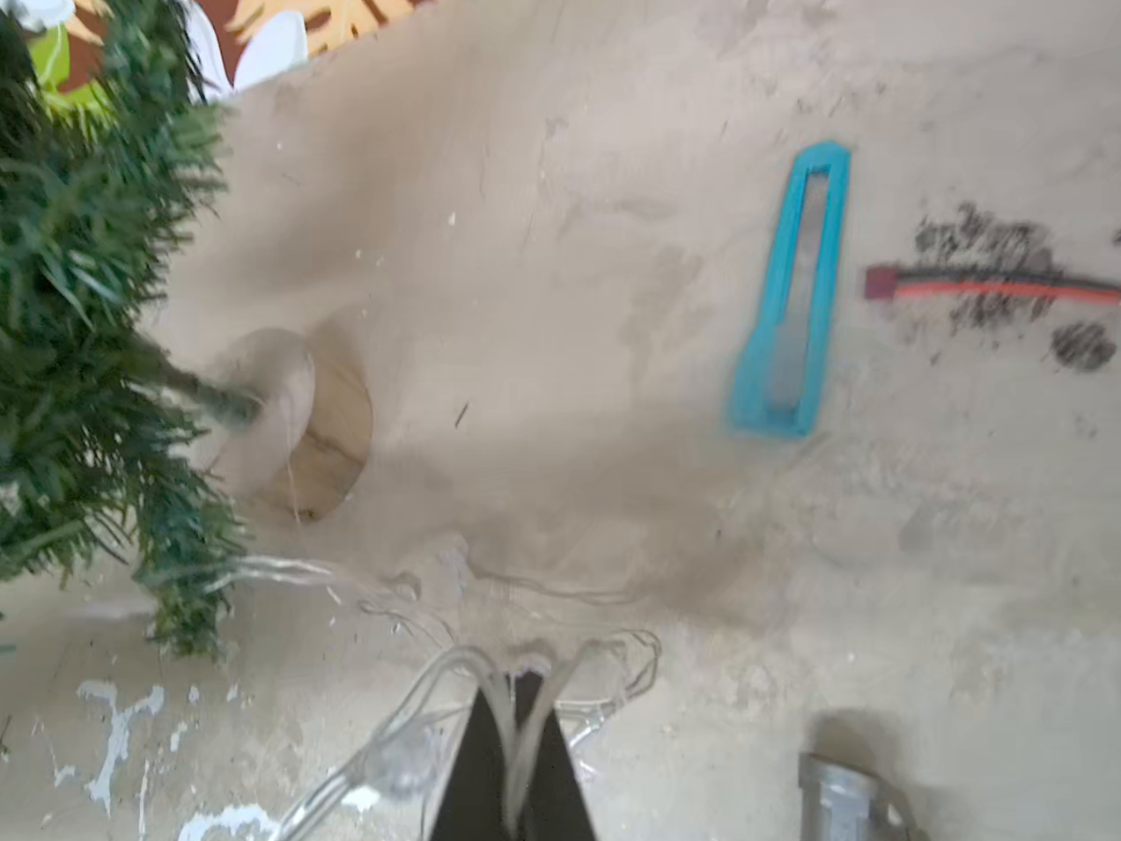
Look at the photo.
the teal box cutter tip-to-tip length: 0.141 m
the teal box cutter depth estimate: 0.245 m
